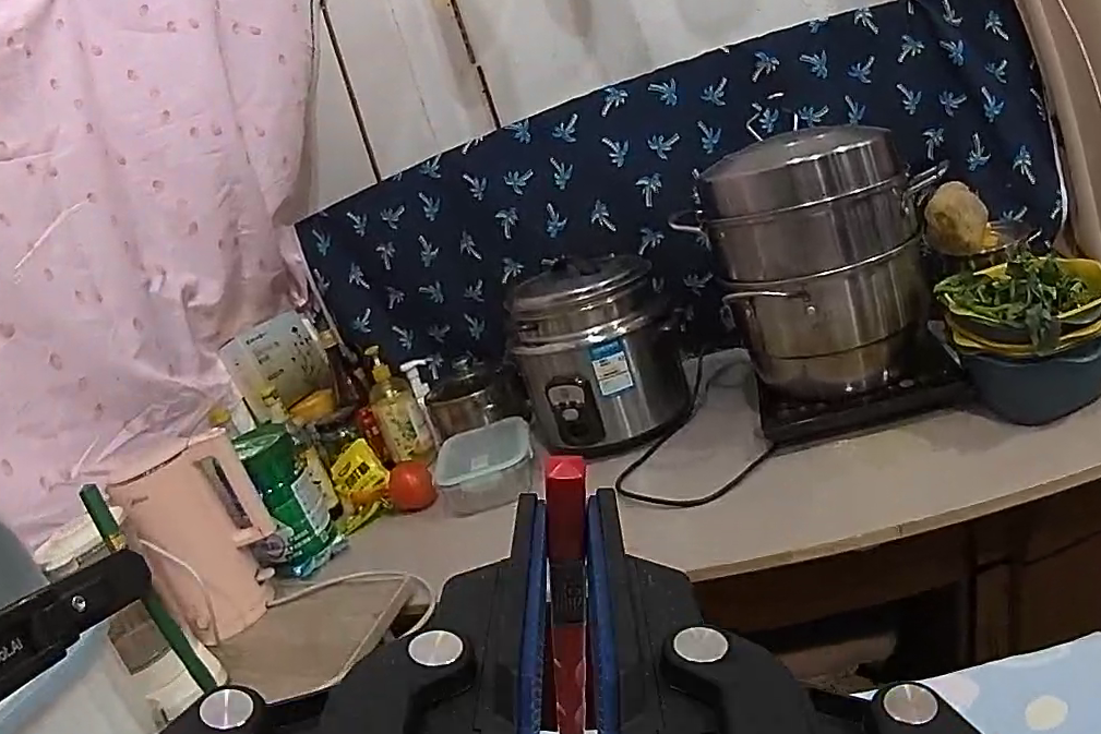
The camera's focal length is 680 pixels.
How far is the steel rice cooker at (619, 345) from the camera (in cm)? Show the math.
Physical span ≈ 23.7 cm
Endpoints: (523, 377), (674, 328)
Span in pixels = √((674 - 523)² + (377 - 328)²) = 159 px
Depth = focal length × physical span / span in pixels = 680 × 23.7 / 159 = 101.4 cm
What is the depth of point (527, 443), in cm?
99.2
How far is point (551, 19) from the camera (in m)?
1.194
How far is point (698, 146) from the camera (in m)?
1.101
